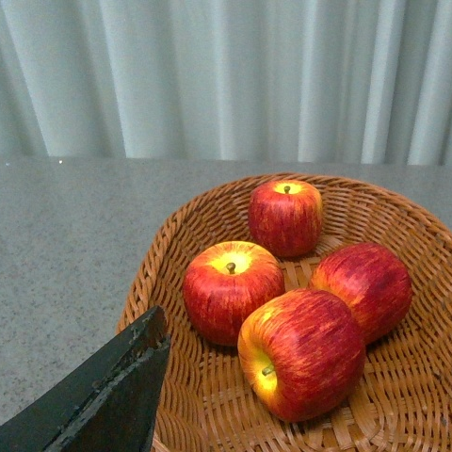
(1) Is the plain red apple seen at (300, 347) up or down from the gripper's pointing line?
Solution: Down
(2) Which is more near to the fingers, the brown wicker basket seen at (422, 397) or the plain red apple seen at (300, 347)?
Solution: The plain red apple
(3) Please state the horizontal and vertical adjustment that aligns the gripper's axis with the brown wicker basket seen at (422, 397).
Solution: 7.9 cm to the right / 13.9 cm down
